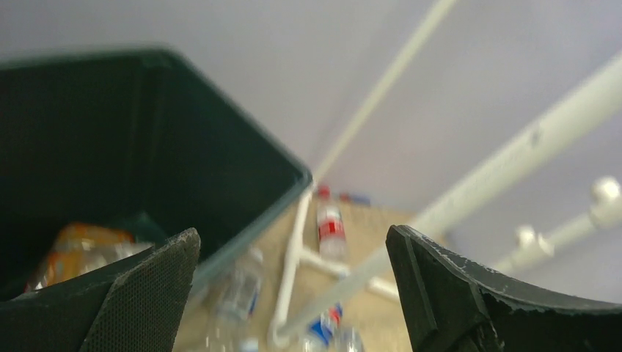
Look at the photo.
To push the orange-labelled bottle @ 80,246 off the farther of the photo's left and right edges, which side of it do I poke, left or right?
Left.
Is the orange-labelled bottle @ 80,246's pixel x-coordinate greater than half the image width?
No.
